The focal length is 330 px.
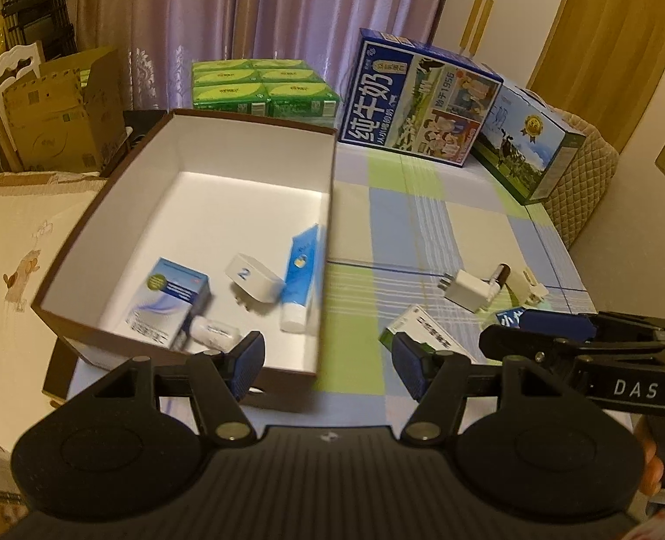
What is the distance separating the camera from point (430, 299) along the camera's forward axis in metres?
0.419

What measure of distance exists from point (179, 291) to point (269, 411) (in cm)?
15.0

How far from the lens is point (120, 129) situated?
98.6cm

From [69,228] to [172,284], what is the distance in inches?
27.03

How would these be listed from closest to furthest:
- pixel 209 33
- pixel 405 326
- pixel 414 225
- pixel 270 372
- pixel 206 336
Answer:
pixel 270 372
pixel 206 336
pixel 405 326
pixel 414 225
pixel 209 33

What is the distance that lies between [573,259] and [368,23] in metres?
1.294

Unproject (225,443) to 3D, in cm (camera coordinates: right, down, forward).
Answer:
(-2.1, 3.5, 5.6)

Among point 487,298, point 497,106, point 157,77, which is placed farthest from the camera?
point 157,77

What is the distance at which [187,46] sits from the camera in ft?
3.813

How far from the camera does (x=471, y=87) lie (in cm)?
49.5

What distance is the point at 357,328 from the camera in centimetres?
37.2

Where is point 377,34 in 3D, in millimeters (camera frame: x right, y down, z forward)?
(82, -419, 464)

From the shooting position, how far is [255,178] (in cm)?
48.3

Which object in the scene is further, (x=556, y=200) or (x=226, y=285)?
(x=556, y=200)

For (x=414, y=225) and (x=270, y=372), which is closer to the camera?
(x=270, y=372)

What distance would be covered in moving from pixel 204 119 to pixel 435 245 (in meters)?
0.393

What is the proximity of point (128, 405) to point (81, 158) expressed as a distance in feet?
3.882

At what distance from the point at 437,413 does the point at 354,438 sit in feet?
0.070

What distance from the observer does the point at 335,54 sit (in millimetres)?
1252

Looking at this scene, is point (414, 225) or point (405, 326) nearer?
point (405, 326)

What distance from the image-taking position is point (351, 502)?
0.043 m

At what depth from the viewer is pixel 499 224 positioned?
554mm

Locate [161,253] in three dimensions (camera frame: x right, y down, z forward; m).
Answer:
(-0.219, -0.020, 0.377)
